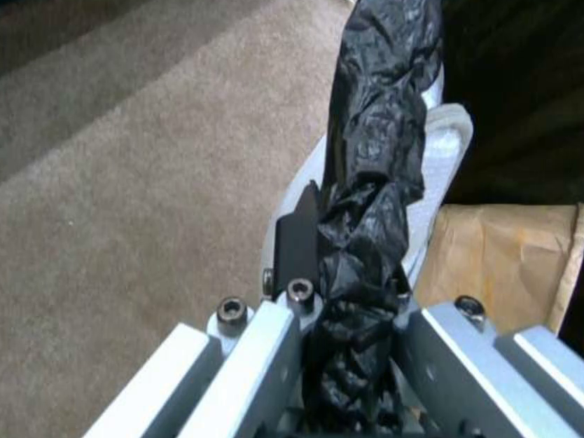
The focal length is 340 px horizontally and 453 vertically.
Operator: The point at (43, 286) is how far from the point at (200, 167) (centimetres)?
Robot: 23
Operator: Need depth of the point at (206, 244) from the camera. I need it in centimetres.
Robot: 49
Operator: How far away from the viewer does the point at (207, 124) sit (centimetres)?
Robot: 57
Operator: The point at (192, 229) farther than the point at (43, 286) by (centimetres)?
Robot: 9
Operator: Looking at this photo, what's the depth of the point at (519, 176) (centimetres)?
Robot: 22
Operator: Would the point at (257, 49) be farther from the viewpoint than the point at (200, 167)? Write 1 for yes and 0 for no.
Robot: 1
Operator: How far apart, point to point, are the point at (257, 49) and the point at (192, 229) (centimetres)?
Robot: 34
